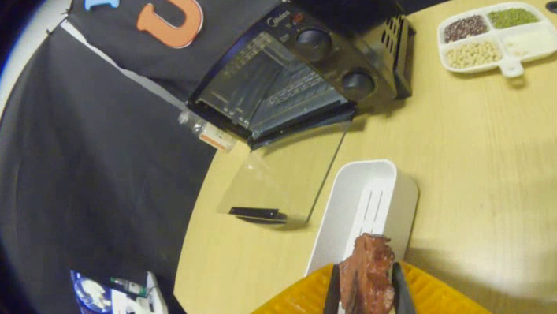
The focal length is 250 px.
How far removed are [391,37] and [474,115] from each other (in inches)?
7.15

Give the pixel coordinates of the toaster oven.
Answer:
[303, 68]

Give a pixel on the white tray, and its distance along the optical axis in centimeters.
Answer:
(366, 202), 23.8 centimeters

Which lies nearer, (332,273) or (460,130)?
(332,273)

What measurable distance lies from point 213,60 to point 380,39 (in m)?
0.695

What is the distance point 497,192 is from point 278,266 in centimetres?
28.0

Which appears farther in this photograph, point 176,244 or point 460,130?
point 176,244

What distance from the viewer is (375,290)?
101mm

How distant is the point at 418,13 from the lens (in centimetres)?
39.8

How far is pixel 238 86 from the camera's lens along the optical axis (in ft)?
1.712

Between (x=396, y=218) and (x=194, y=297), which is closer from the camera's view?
(x=396, y=218)

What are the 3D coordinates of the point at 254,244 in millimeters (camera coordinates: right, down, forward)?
(-46, 157, 390)

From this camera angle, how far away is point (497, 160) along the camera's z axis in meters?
0.155

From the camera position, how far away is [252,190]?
0.500 meters

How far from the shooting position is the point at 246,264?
379 millimetres

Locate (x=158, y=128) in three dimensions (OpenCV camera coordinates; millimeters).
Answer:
(-520, -136, 971)

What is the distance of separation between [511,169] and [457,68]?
0.164 meters

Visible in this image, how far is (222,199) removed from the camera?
24.15 inches

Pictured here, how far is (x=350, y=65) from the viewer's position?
0.246 metres
